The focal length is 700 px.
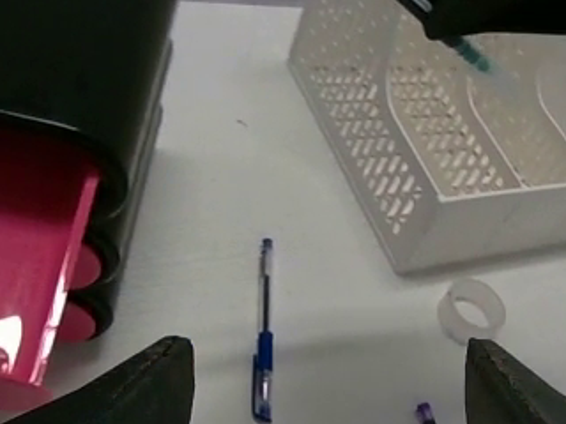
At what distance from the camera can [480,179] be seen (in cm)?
65.5

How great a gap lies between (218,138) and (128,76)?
0.25 metres

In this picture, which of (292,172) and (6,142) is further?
(292,172)

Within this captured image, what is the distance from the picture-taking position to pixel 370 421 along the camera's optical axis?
46.2 cm

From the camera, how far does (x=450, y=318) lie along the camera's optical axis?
53.5cm

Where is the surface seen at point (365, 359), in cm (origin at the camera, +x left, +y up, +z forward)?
(-6.0, -10.7, 49.3)

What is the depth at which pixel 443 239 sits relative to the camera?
53.6cm

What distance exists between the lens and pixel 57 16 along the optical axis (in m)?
0.36

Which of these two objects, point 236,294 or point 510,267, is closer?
point 236,294

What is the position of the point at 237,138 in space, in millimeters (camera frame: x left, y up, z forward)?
(37, 61, 607)

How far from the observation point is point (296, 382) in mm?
467

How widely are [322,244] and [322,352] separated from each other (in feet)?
0.32

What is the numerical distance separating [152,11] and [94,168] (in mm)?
111

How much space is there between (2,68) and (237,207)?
0.834ft

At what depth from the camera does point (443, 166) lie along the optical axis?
65.1cm

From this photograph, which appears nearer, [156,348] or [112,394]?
[112,394]

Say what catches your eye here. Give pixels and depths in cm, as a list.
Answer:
- blue pen (264,331): 48.2 cm

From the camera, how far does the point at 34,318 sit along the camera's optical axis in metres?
0.31
